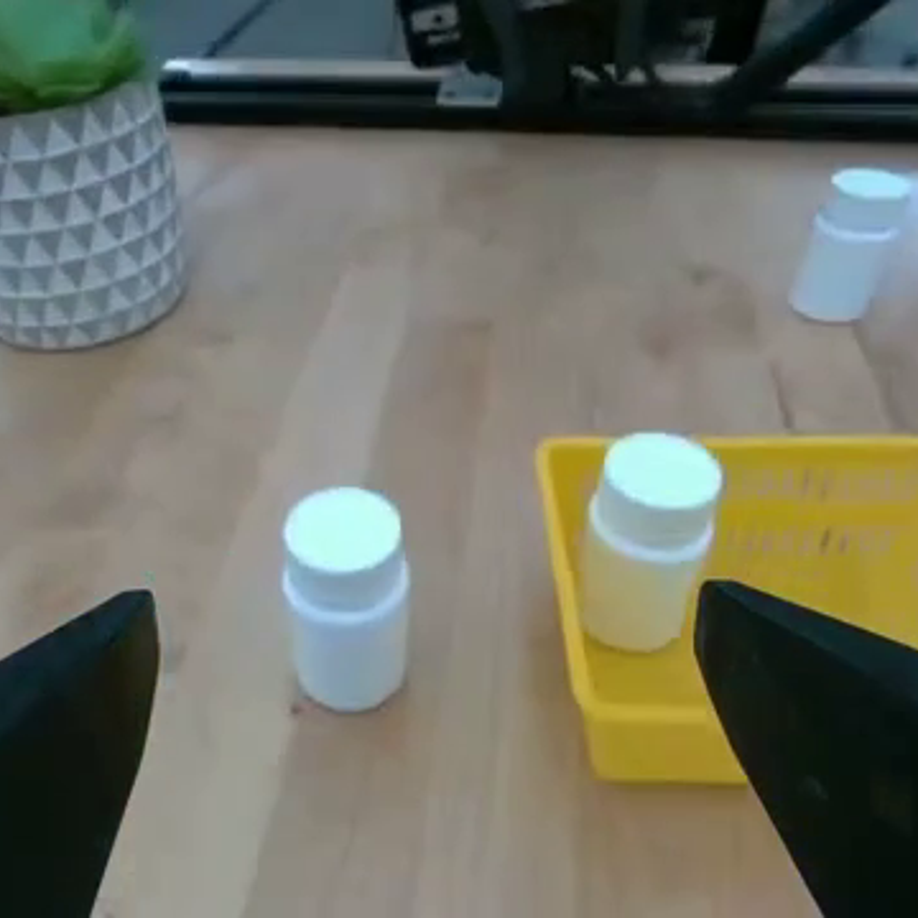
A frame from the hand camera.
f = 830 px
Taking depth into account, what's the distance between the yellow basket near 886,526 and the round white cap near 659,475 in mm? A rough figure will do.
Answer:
109
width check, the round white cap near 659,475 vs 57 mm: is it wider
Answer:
no
